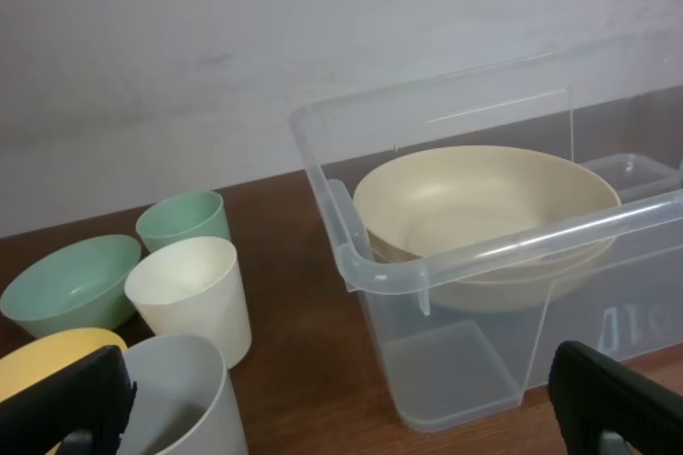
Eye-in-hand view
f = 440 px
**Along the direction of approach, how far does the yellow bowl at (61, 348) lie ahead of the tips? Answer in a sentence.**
The gripper's remaining advance to be level with the yellow bowl at (61, 348) is 6.6 inches.

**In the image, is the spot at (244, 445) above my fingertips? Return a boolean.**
False.

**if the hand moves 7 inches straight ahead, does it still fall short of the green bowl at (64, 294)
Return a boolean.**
True

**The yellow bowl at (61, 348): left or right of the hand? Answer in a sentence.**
With the gripper as reference, the yellow bowl at (61, 348) sits to the left.

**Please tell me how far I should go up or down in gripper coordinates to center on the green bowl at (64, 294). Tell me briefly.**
The gripper should go 7.6 inches down.

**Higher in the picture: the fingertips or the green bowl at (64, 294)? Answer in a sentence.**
The green bowl at (64, 294) is higher in the picture.

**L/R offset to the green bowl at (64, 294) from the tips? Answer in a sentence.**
The sideways correction needed to align the end effector with the green bowl at (64, 294) is 11.0 inches left.

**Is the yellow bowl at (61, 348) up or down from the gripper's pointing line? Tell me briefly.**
Move down.

